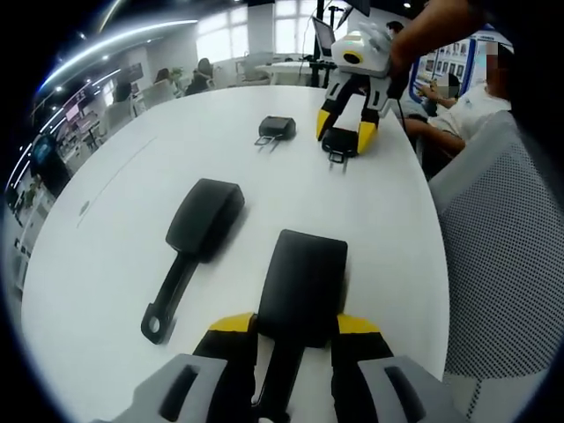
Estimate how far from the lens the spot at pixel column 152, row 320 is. The spot at pixel column 152, row 320 sits about 10.8cm away.
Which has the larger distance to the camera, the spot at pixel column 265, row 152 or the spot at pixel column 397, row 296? The spot at pixel column 265, row 152 is further.
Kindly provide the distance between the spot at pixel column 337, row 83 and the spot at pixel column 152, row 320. Roughly 37.7cm.
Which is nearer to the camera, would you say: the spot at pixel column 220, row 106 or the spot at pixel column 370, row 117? The spot at pixel column 370, row 117.
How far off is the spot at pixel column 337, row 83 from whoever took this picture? Estimated at 22.7cm.
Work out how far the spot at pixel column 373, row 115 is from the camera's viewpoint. 21.0cm from the camera.
